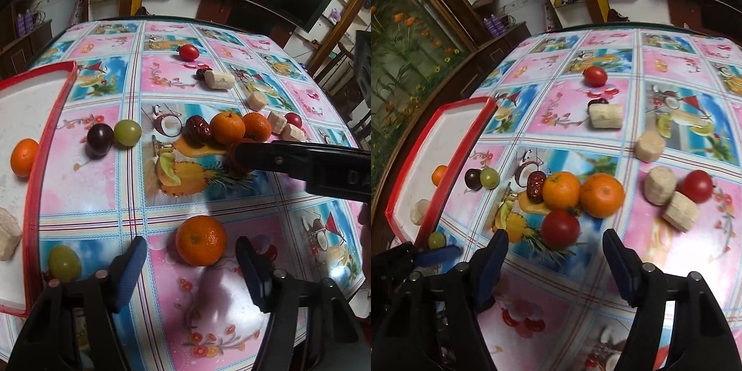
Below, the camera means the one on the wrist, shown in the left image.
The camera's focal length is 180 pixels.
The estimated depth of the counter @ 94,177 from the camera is 0.138 meters.
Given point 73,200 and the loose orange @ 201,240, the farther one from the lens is point 73,200.
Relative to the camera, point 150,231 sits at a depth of 0.129 meters.
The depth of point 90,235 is 0.118 meters.
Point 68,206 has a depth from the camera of 0.123 meters.
